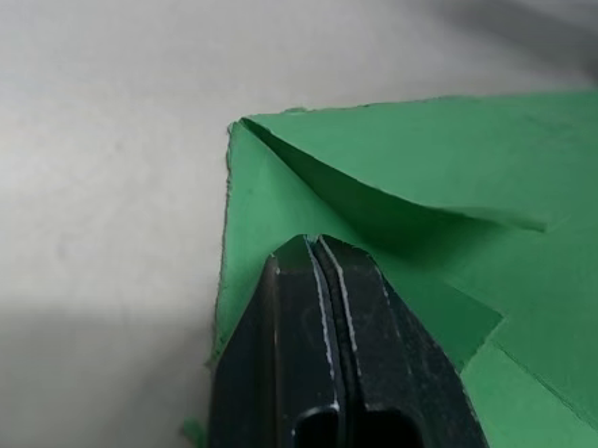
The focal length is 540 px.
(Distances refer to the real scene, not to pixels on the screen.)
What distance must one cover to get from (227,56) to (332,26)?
1.23 inches

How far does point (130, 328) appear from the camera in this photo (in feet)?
0.299

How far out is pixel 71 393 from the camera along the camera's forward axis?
0.276 ft

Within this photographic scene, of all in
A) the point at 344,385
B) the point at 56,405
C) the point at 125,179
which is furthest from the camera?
the point at 125,179

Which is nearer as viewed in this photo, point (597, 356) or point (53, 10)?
point (597, 356)

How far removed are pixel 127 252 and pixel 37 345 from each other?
23 mm

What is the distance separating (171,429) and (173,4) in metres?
0.107

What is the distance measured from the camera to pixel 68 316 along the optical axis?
0.300 ft

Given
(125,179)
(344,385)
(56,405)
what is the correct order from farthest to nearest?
1. (125,179)
2. (56,405)
3. (344,385)

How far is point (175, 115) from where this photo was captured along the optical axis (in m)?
0.118

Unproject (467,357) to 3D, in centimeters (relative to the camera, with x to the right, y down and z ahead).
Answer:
(2.9, 2.3, 9.2)

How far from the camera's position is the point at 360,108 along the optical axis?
4.88 inches

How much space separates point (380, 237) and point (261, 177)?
0.026 metres

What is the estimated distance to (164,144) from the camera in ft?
0.371

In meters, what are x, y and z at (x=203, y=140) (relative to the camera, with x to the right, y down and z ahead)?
(-0.021, -0.018, 0.115)

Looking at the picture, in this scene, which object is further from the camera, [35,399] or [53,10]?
[53,10]

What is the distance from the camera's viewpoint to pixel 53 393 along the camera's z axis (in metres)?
0.084

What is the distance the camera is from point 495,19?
154mm

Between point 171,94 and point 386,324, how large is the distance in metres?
0.079

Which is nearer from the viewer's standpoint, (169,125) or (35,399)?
(35,399)

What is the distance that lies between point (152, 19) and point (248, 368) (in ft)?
0.341

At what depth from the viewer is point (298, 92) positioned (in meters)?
0.126

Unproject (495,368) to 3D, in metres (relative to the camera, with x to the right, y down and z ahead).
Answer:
(0.034, 0.025, 0.094)
